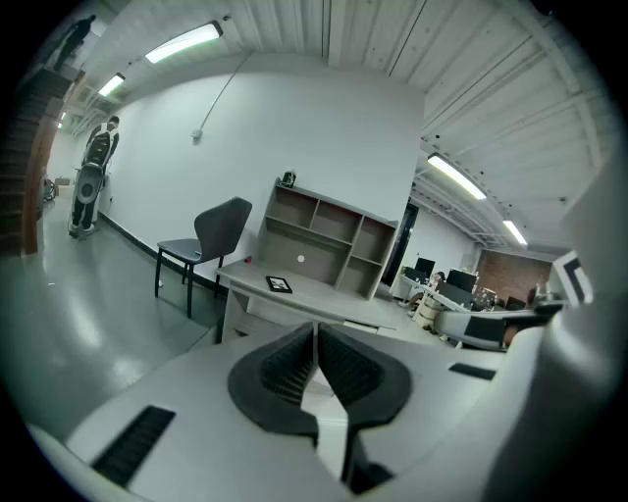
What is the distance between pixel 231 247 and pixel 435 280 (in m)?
3.736

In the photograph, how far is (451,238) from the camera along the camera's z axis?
11.335 ft

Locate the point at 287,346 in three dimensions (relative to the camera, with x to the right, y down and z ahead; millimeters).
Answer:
(-15, 55, 76)

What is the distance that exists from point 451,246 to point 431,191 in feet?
6.858

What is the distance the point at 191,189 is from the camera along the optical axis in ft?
3.421

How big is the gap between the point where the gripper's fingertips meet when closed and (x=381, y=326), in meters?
0.754

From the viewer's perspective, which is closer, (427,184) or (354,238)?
(354,238)

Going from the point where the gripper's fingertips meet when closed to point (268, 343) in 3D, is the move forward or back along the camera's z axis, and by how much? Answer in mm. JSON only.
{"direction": "back", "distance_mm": 37}

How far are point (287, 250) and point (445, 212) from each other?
179.77 inches

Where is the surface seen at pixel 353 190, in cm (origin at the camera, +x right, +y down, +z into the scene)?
(29.7, -44.9, 103.4)

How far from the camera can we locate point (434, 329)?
2511mm

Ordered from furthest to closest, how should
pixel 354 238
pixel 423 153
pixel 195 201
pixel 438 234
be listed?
1. pixel 438 234
2. pixel 423 153
3. pixel 195 201
4. pixel 354 238

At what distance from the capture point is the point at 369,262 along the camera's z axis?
109.1 cm

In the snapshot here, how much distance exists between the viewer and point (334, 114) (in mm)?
957

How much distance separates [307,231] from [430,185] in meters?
3.255

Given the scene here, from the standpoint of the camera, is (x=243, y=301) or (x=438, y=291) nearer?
(x=243, y=301)

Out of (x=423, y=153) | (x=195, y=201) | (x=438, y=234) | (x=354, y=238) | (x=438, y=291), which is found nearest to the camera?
(x=354, y=238)

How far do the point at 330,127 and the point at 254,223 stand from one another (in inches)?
38.01

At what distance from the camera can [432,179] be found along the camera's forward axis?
2.403 meters

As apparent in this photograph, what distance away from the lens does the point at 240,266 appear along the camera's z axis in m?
0.830

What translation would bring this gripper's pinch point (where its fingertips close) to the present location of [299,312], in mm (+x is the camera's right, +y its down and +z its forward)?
(-75, 244, 578)

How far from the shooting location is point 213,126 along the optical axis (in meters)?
0.971

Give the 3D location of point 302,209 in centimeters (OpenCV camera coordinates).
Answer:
(-7.8, -30.4, 104.8)

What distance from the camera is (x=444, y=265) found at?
355.2 centimetres

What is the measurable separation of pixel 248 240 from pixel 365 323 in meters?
0.970

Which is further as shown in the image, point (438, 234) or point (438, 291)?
point (438, 234)

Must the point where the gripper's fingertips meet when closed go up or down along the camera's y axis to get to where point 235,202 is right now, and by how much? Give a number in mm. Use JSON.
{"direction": "up", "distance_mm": 312}
